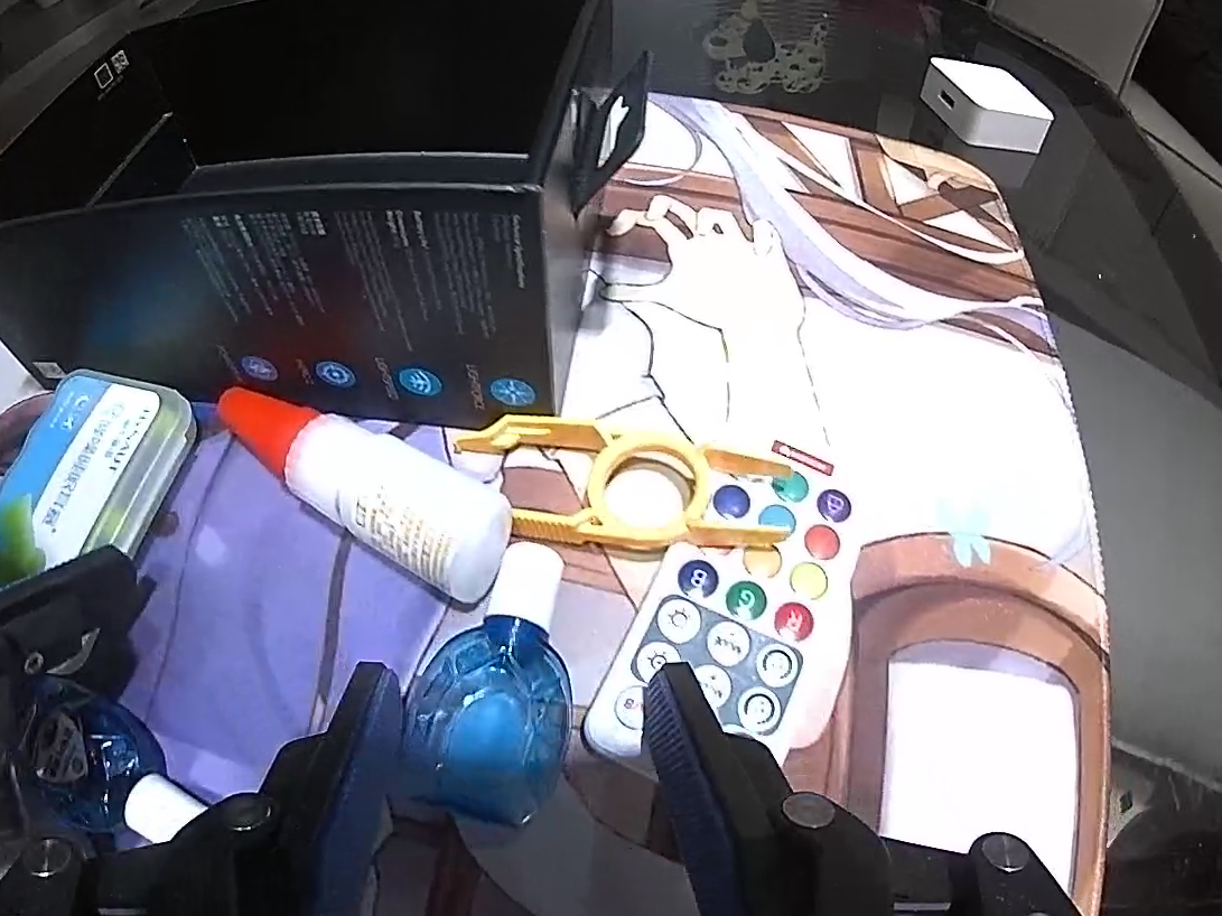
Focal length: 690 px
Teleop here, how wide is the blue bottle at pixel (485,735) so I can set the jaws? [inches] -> 1.0
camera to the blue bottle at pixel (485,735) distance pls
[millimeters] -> 112
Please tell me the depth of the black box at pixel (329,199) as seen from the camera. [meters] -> 0.107
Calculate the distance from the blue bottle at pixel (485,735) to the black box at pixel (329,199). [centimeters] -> 9.6
